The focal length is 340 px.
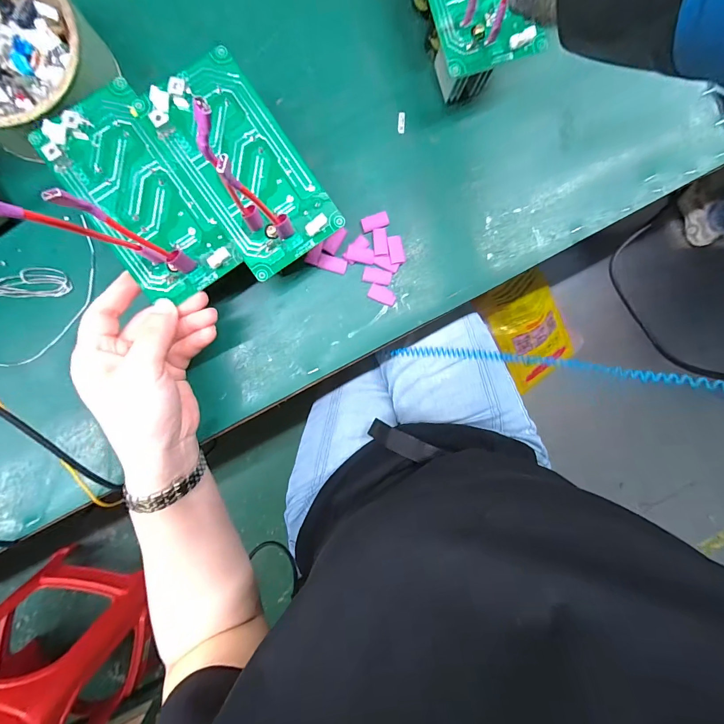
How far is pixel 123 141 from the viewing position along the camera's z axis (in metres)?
0.248

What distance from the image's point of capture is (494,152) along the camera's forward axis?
1.030 feet

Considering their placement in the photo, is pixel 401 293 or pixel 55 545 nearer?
pixel 401 293

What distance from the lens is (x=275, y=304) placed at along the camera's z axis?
313 millimetres

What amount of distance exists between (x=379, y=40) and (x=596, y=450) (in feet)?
4.140

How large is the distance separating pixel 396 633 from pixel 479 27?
1.324 ft

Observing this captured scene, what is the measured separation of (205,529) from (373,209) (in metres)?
0.310

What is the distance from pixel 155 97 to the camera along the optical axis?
0.239 meters

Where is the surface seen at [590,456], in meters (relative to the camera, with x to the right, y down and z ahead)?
(0.761, 0.316, 1.147)

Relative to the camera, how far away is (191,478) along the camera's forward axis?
0.850 ft

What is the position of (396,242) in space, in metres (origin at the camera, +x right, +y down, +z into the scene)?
(0.031, -0.107, 0.308)

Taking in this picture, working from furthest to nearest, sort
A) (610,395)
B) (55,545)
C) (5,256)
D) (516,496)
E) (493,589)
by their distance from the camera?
(55,545), (610,395), (5,256), (516,496), (493,589)

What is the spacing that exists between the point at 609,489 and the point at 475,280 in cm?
120.3

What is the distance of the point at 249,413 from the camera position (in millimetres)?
312

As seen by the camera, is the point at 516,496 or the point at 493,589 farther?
the point at 516,496

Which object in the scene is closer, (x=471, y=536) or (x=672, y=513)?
(x=471, y=536)

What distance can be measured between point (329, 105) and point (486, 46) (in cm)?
13.3

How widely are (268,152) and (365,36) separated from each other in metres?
0.163

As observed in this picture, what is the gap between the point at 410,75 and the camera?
12.14 inches

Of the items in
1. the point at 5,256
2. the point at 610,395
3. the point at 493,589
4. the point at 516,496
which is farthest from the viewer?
the point at 610,395

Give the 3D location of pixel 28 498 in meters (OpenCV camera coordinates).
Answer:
(-0.296, 0.121, 0.306)

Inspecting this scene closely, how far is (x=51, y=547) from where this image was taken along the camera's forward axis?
1207 mm

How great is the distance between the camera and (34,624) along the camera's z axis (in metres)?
1.096
